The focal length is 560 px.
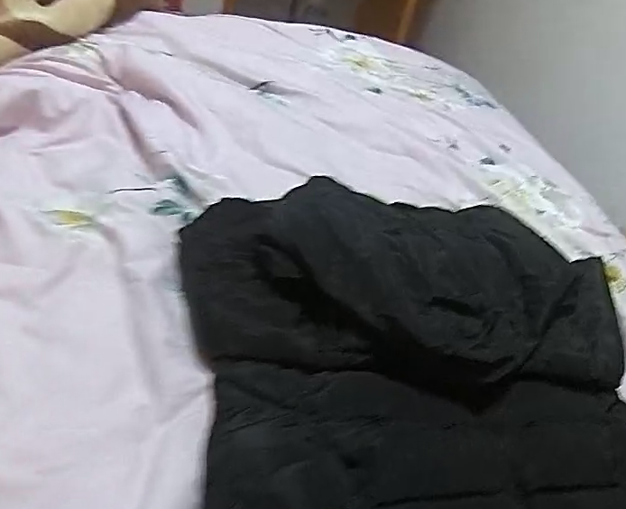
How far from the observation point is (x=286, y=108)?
906 mm

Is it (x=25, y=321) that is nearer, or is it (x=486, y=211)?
(x=25, y=321)

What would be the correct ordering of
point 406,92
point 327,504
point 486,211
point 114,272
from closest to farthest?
point 327,504, point 114,272, point 486,211, point 406,92

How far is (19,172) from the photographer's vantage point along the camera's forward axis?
588 millimetres

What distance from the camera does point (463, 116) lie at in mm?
1104

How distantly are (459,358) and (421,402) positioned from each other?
0.05 meters

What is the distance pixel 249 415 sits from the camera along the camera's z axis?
0.38 m

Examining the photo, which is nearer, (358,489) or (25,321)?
(358,489)

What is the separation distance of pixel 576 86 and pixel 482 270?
1647 millimetres

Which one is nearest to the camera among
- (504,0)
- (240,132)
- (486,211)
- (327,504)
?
(327,504)

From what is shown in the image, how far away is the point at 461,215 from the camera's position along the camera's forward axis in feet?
2.15

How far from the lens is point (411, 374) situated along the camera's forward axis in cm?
46.1

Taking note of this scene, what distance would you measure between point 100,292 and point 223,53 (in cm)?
71.4

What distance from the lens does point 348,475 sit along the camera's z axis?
0.36 m

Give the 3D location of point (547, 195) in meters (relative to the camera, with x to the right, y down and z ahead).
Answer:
(0.404, -0.115, 0.888)

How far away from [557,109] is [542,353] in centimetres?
168.4

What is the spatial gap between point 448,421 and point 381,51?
115.0cm

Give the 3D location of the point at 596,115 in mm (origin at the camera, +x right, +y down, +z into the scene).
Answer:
(1005, -516, 1720)

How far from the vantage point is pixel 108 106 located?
2.408 ft

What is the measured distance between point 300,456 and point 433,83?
1095mm

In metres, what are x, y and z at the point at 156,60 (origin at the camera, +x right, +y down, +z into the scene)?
(-0.237, -0.331, 0.863)

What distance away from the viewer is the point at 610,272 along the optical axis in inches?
29.32

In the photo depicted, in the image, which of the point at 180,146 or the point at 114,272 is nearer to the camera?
the point at 114,272
